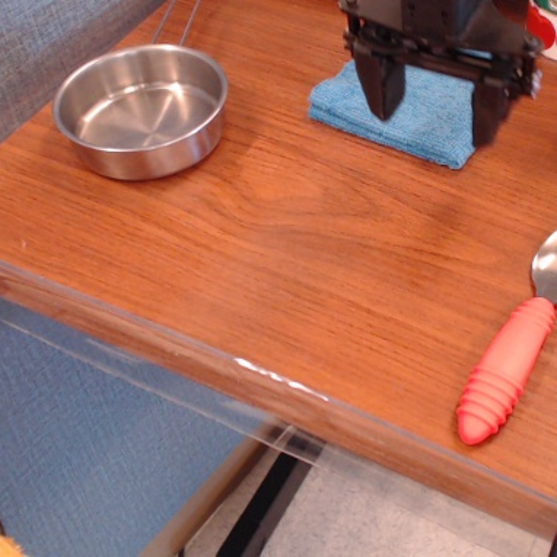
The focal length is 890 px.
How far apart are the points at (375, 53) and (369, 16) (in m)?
0.019
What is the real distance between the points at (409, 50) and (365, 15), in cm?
2.8
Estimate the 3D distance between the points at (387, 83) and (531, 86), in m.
0.078
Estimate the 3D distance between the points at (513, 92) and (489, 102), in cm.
1.3
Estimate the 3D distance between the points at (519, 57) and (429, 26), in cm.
4.6
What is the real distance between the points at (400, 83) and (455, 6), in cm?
8.6
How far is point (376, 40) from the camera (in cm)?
43.5
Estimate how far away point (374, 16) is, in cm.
42.3
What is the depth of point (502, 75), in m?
0.413
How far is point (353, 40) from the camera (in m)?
0.444
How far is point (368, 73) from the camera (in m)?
0.444
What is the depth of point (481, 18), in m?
0.417
